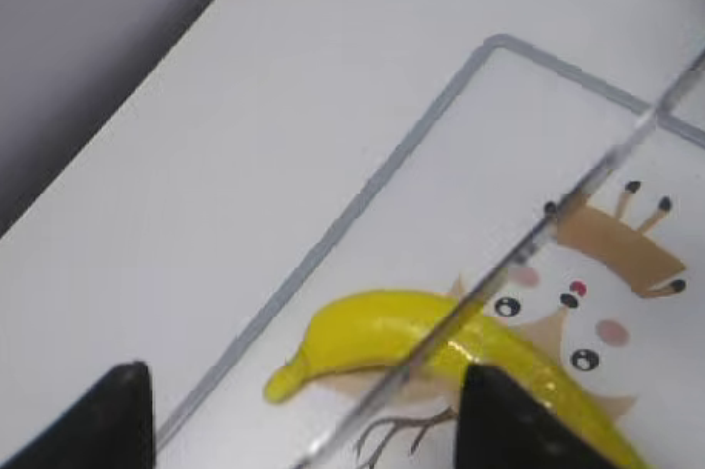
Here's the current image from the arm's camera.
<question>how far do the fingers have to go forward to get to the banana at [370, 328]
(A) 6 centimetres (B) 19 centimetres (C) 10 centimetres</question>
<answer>B</answer>
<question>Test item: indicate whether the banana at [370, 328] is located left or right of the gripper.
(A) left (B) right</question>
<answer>B</answer>
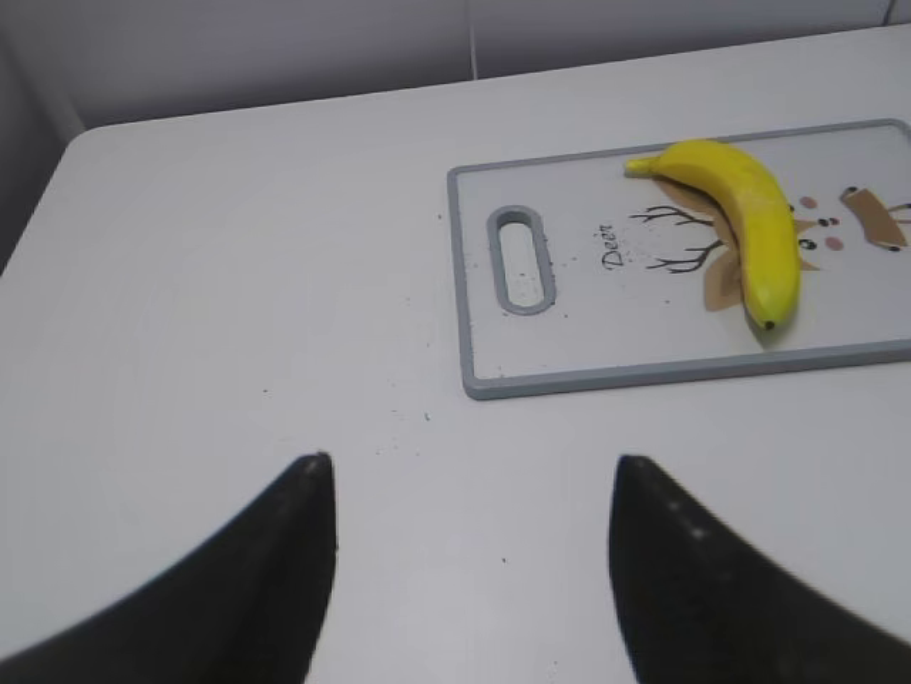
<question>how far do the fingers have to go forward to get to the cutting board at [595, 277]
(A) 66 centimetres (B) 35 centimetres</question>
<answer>B</answer>
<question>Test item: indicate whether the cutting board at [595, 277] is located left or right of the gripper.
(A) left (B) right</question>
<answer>B</answer>
